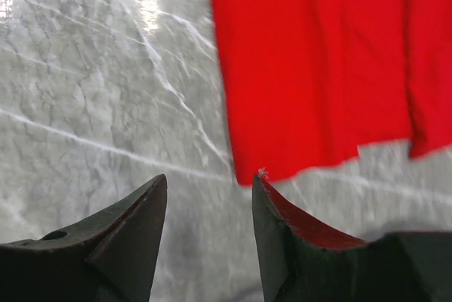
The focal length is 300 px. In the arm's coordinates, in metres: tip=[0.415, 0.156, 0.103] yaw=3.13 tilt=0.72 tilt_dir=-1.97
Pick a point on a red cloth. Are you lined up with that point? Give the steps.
Red cloth: pixel (336, 54)
Going straight down, the gripper lands at: (177, 145)
Error right in the image: about 0.139 m
Error up in the image: about 0.072 m
Image right, in the arm's axes = (cos(yaw), sin(yaw)) = (cos(3.13), sin(3.13)) = (-1.000, 0.012)
Image up, in the arm's axes = (-sin(yaw), cos(yaw)) = (-0.012, -1.000)
Move = error right * image right + error up * image up = 0.139 * (-1.000, 0.012) + 0.072 * (-0.012, -1.000) = (-0.140, -0.070) m
Goal = tip + move = (0.415, 0.156) + (-0.140, -0.070) = (0.275, 0.086) m
Length of the move = sqrt((-0.140)^2 + (-0.070)^2) = 0.157 m
Lined up (within 0.02 m)? 0.157 >= 0.02, so no
